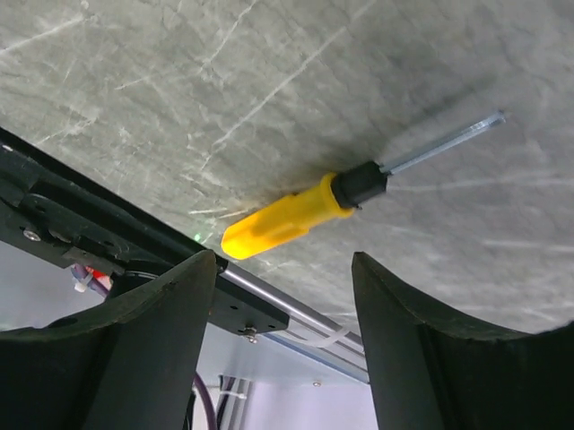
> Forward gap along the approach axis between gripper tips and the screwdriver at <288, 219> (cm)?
1.6cm.
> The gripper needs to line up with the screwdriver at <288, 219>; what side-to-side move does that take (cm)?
Right 0.3cm.
